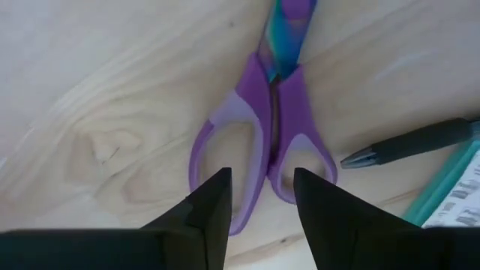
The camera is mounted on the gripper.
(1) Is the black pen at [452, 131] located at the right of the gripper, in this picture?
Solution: yep
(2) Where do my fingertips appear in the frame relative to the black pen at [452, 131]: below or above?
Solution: below
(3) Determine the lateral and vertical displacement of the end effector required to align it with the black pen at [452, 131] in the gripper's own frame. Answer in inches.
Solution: right by 3.3in and up by 0.8in
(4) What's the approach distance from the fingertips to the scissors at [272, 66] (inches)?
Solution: 0.2in
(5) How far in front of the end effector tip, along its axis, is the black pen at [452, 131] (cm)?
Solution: 0.5cm
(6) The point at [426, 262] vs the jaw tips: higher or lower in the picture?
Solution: lower
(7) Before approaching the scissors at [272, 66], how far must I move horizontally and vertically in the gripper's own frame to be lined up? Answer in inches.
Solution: right by 0.1in and up by 1.9in
